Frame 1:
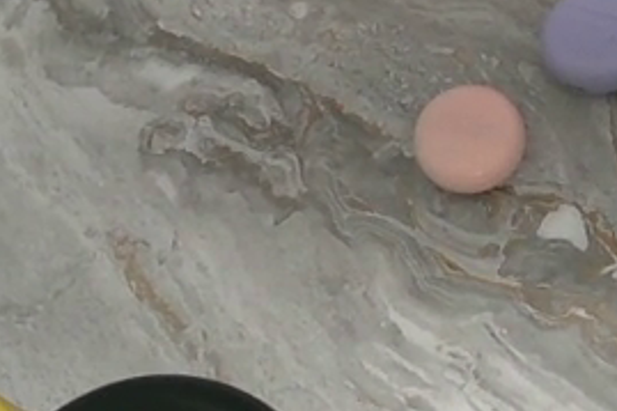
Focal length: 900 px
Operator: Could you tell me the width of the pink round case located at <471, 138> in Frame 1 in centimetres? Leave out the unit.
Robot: 4.8
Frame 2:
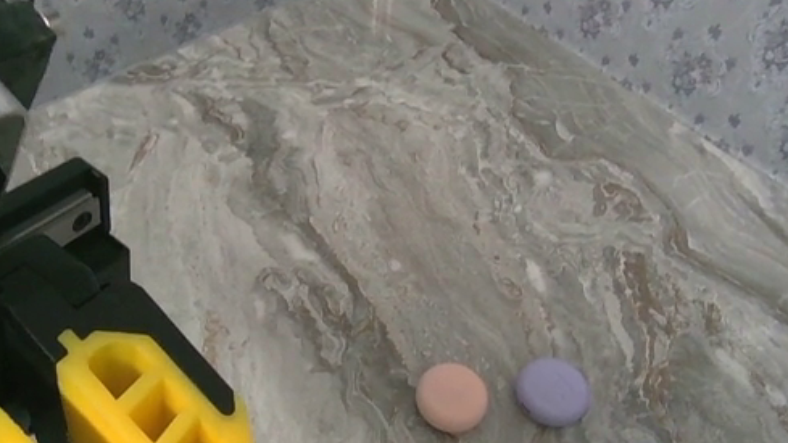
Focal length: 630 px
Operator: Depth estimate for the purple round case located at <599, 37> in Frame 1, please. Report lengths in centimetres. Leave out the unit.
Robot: 38.7
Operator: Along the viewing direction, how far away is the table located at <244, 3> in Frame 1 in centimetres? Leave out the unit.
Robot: 49.0
